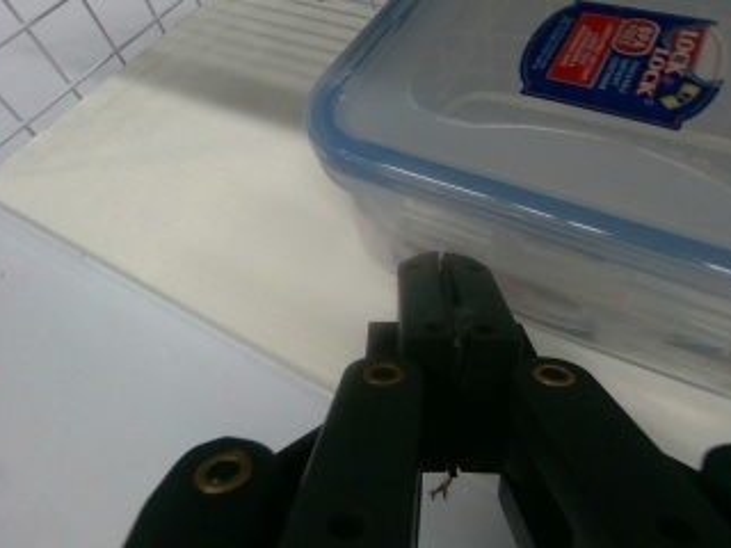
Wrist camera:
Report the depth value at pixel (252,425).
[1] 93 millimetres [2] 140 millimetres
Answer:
2
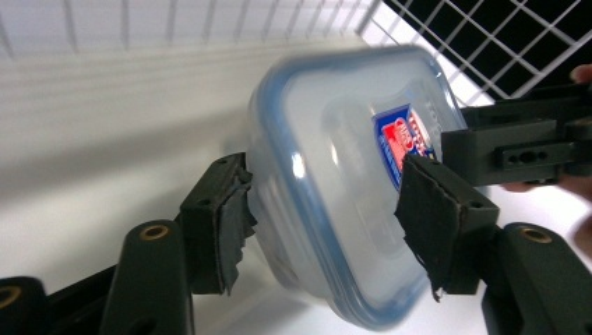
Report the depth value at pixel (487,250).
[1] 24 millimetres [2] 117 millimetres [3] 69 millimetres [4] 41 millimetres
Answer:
3
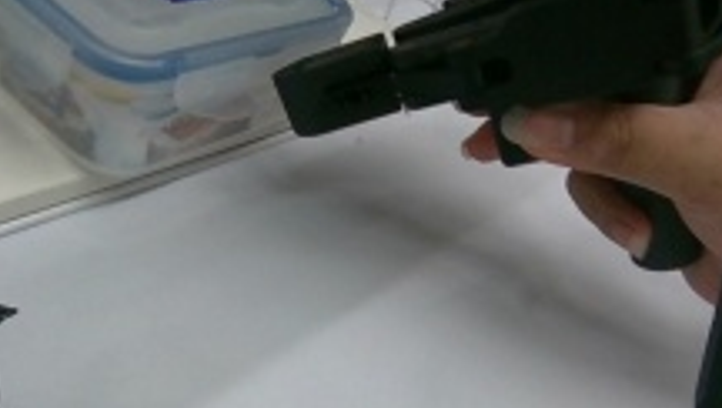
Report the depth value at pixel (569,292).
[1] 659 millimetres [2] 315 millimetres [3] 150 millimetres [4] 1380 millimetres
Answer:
2
